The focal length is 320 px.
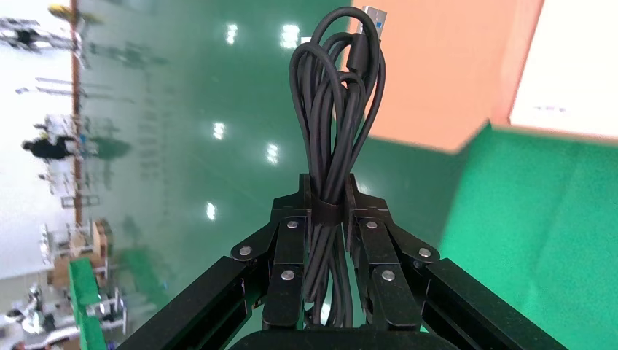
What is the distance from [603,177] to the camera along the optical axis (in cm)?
32.5

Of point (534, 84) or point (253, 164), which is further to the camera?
point (253, 164)

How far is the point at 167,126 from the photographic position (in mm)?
1135

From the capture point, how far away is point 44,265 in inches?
145.70

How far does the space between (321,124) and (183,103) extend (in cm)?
98.4

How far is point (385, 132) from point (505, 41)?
19.1cm

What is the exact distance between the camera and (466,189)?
0.42 meters

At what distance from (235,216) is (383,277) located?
0.78 meters

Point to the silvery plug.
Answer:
[373,14]

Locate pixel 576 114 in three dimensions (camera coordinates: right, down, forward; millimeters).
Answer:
(282, -69, 332)

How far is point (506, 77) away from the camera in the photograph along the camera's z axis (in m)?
0.37

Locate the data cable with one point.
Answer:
[336,117]

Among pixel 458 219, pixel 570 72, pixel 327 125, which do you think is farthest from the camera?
pixel 458 219

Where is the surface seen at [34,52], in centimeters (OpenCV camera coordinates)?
(-267.2, -122.4, 305.4)

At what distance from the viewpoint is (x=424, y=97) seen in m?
0.45

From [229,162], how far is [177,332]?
79.3cm

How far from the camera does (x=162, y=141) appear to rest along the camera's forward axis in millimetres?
1188

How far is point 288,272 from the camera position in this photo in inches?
3.75

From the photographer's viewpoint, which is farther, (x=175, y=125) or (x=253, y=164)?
(x=175, y=125)
